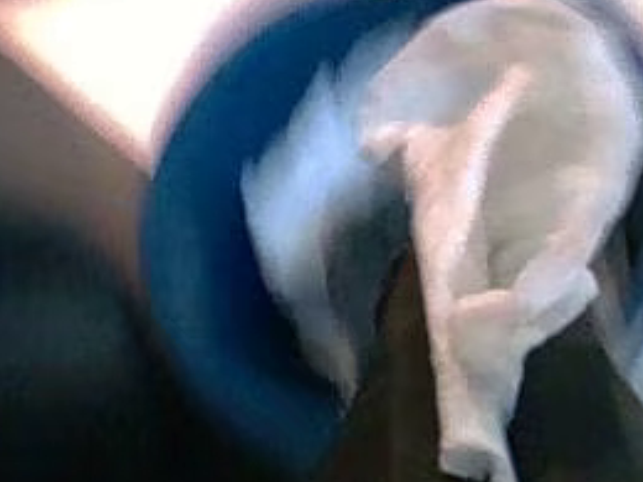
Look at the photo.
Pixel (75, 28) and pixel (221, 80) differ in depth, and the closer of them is pixel (221, 80).
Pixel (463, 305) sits 0.071 m from the camera.
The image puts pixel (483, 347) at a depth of 0.069 m.
